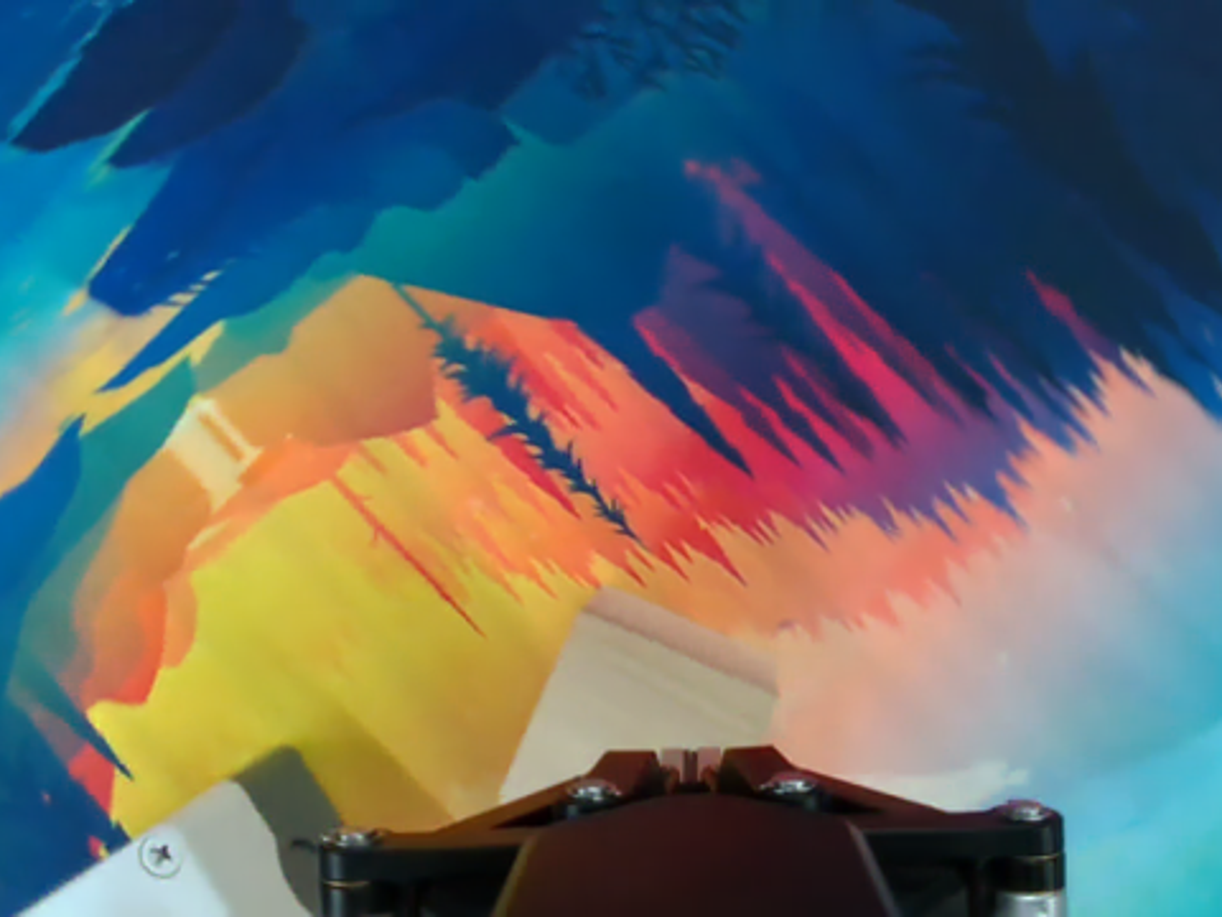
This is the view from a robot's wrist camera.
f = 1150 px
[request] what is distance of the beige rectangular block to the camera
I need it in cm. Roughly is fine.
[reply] around 31 cm
